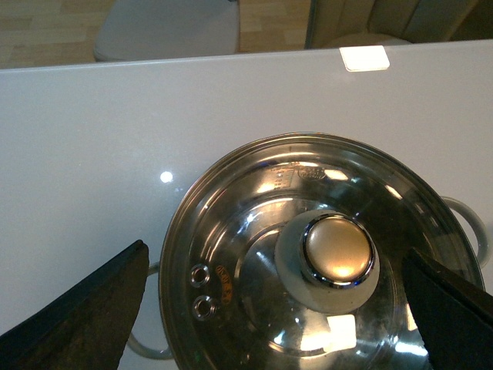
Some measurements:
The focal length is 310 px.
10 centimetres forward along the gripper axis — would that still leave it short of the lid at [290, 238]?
nope
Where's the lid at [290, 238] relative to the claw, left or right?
right
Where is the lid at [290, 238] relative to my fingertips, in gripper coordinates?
right by 2.0 centimetres, down by 5.9 centimetres and forward by 8.1 centimetres
